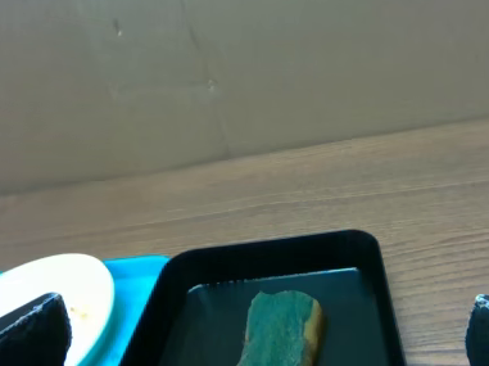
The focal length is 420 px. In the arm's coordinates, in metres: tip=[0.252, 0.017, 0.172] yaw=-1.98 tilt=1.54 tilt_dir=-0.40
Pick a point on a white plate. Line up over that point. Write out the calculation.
White plate: at (73, 275)
Spot straight below the gripper: below the image
Error right in the image: about -0.234 m
Error up in the image: about 0.248 m
Image right, in the arm's axes = (cos(yaw), sin(yaw)) = (cos(-1.98), sin(-1.98)) = (-0.398, -0.917)
Image up, in the arm's axes = (-sin(yaw), cos(yaw)) = (0.917, -0.398)
Move = error right * image right + error up * image up = -0.234 * (-0.398, -0.917) + 0.248 * (0.917, -0.398) = (0.321, 0.116) m
Goal = tip + move = (0.252, 0.017) + (0.321, 0.116) = (0.573, 0.133) m
Length of the move = sqrt(0.321^2 + 0.116^2) = 0.341 m
Lined up to begin with (within 0.02 m)? 0.341 >= 0.02, so no
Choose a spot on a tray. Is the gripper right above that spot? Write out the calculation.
Tray: at (182, 353)
Spot straight below the gripper: below the image
Error right in the image: about -0.108 m
Error up in the image: about 0.154 m
Image right, in the arm's axes = (cos(yaw), sin(yaw)) = (cos(-1.98), sin(-1.98)) = (-0.398, -0.917)
Image up, in the arm's axes = (-sin(yaw), cos(yaw)) = (0.917, -0.398)
Move = error right * image right + error up * image up = -0.108 * (-0.398, -0.917) + 0.154 * (0.917, -0.398) = (0.184, 0.038) m
Goal = tip + move = (0.252, 0.017) + (0.184, 0.038) = (0.436, 0.055) m
Length of the move = sqrt(0.184^2 + 0.038^2) = 0.188 m
Lined up (within 0.02 m)? 0.188 >= 0.02, so no
